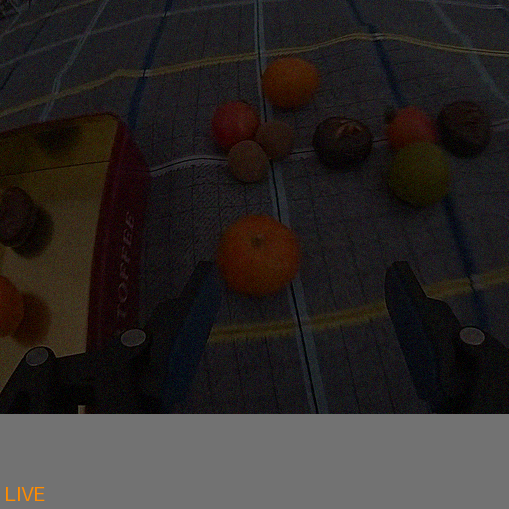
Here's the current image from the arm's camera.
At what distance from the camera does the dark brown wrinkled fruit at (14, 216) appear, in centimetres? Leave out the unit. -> 20
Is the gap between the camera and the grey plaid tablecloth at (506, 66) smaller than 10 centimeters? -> no
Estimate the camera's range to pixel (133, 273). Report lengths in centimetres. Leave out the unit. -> 19
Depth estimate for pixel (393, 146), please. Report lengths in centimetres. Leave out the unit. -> 21
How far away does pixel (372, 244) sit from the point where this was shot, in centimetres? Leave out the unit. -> 19
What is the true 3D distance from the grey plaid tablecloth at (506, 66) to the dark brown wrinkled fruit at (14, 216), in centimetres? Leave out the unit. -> 44
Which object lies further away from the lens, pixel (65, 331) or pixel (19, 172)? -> pixel (19, 172)
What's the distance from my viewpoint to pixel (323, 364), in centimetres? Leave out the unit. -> 16
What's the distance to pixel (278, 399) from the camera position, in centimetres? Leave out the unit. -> 16
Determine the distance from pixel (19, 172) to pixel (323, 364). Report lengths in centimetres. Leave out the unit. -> 27
